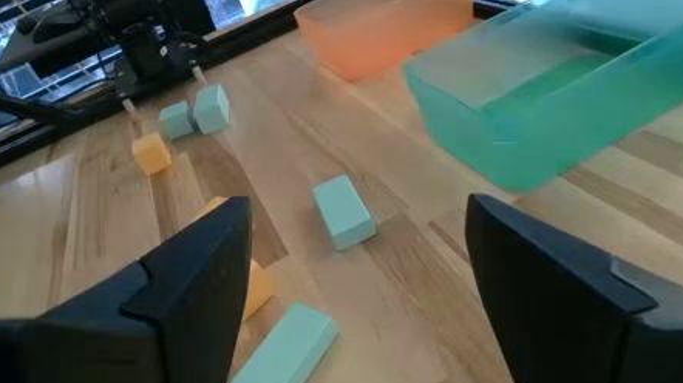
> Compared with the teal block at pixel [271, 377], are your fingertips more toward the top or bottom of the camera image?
The fingertips are closer to the top edge than the teal block at pixel [271, 377].
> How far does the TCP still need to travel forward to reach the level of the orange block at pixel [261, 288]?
The orange block at pixel [261, 288]: 0.170 m.
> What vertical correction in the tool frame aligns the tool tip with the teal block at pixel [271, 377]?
It's 0.158 m down.
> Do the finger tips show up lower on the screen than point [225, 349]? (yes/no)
No.
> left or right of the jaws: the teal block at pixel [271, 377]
Confirmed: left.
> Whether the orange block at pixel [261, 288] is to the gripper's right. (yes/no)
no
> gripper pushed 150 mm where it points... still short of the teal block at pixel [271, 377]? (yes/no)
no
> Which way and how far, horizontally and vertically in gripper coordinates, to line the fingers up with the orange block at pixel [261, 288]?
You'd move 0.046 m left and 0.153 m down.
